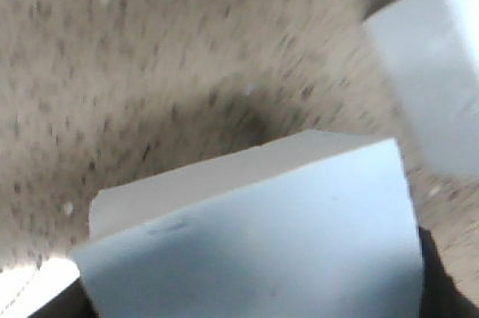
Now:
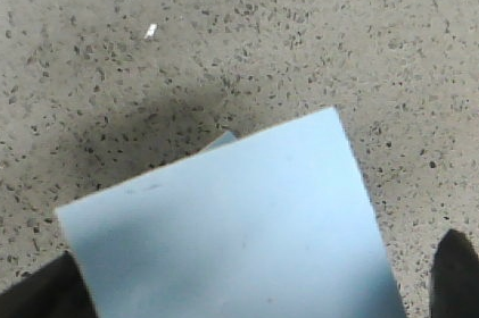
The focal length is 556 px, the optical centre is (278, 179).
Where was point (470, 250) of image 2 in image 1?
on the gripper
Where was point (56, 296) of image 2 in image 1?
on the gripper
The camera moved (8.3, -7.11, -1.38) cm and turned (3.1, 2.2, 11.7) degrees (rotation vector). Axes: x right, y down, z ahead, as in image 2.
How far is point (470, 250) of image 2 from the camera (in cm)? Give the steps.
Match in image 1: it moves with the camera, so can't triangulate
Depth by eye ~ 10.5 cm
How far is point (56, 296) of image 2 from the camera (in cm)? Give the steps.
Match in image 1: it moves with the camera, so can't triangulate
Depth by eye ~ 9.2 cm
